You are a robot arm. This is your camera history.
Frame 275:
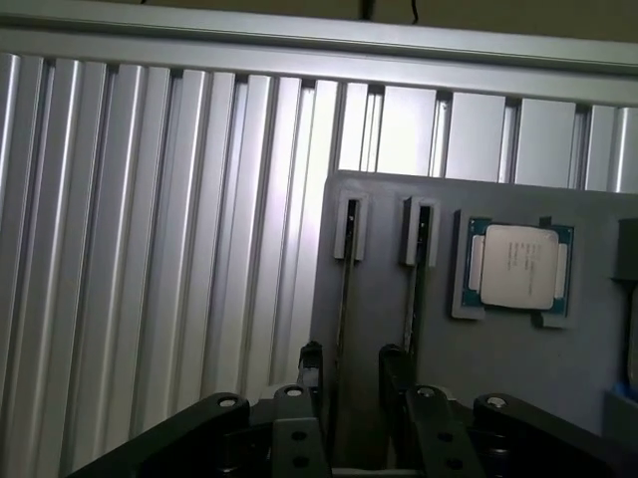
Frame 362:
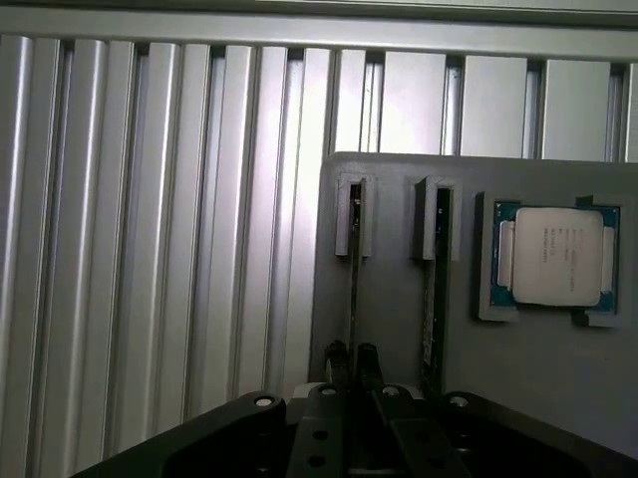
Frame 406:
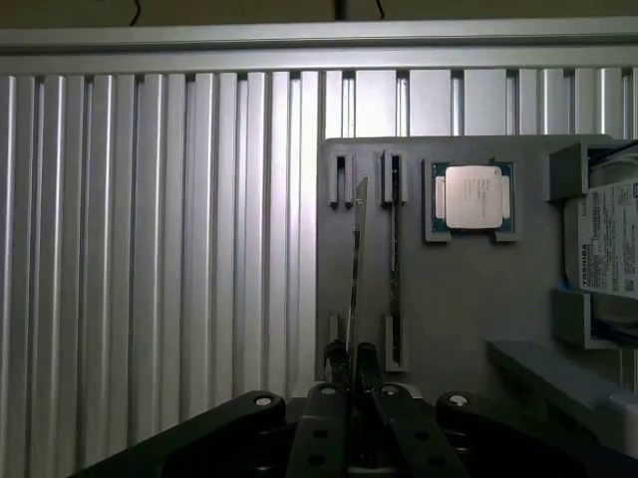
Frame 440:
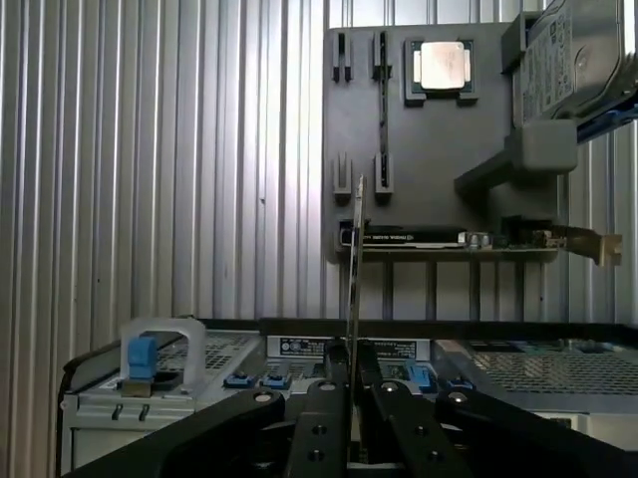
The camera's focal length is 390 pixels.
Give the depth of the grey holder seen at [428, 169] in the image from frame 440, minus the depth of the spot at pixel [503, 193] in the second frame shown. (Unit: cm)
16.9 cm
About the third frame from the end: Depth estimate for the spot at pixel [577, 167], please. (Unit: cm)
Approximately 18.1 cm
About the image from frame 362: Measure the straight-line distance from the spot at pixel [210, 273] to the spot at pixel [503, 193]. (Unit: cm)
Approximately 14.5 cm
